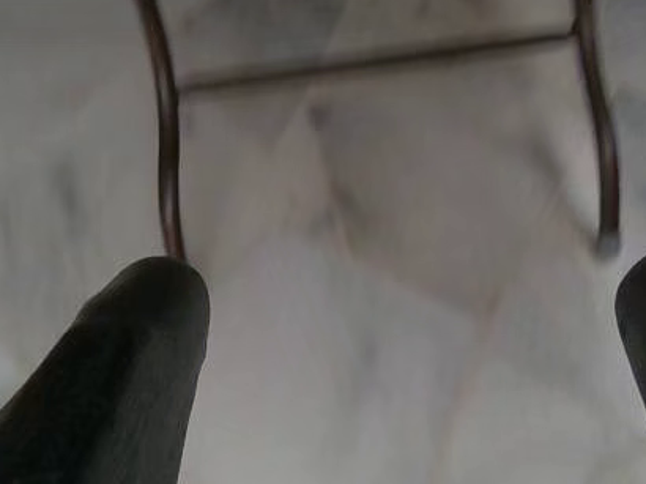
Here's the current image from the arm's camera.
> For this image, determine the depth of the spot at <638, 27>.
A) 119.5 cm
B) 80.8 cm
B
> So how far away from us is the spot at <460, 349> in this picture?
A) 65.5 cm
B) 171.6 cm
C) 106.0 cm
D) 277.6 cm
A
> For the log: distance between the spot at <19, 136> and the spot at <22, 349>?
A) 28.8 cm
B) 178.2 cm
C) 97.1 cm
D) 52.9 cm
A
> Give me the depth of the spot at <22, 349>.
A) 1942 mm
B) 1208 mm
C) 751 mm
C
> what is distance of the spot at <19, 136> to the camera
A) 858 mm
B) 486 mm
A
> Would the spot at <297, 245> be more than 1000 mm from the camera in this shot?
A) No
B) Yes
A
